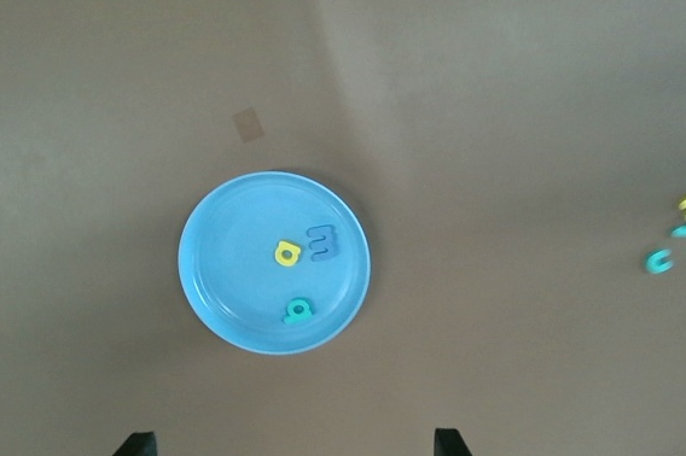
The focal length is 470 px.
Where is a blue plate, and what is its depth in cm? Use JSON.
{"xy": [273, 250], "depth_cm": 49.9}
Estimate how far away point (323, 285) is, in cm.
51.0
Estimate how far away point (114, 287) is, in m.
0.51
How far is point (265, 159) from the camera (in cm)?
47.7
